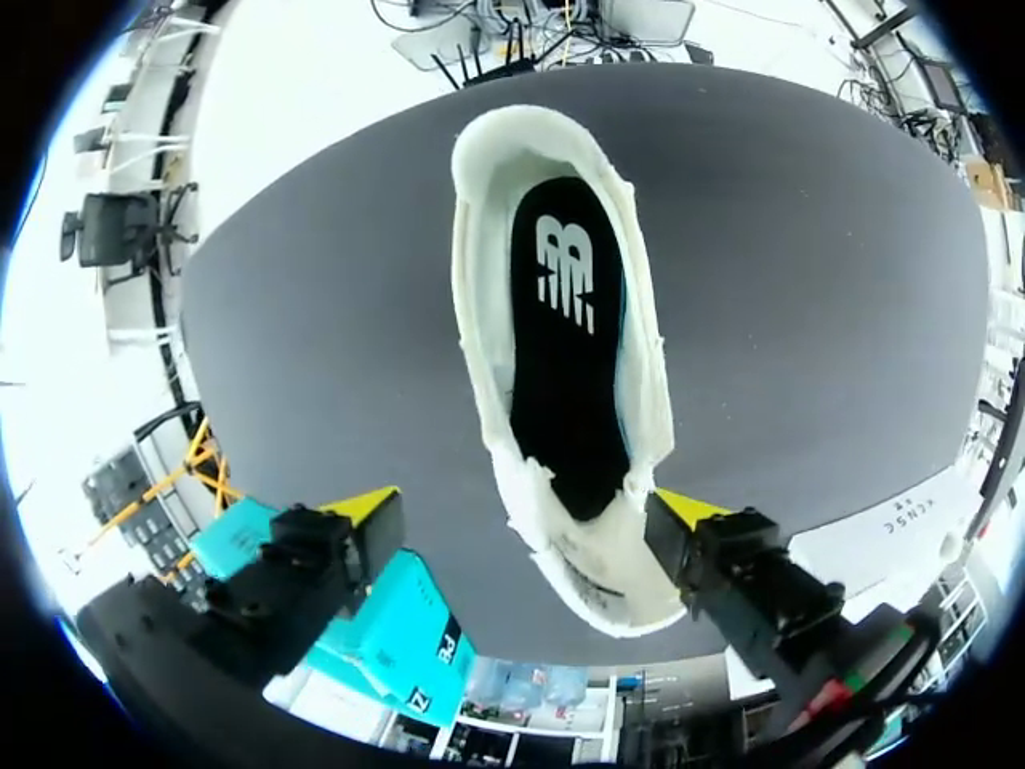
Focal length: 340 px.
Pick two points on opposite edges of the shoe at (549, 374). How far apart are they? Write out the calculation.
Actual span ≈ 7.6 cm
Edges: (473, 389), (662, 354)
Span in the image = √((662 - 473)² + (389 - 354)²) = 192 px
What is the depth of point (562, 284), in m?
0.161
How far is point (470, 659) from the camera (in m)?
0.386
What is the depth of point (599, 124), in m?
0.165
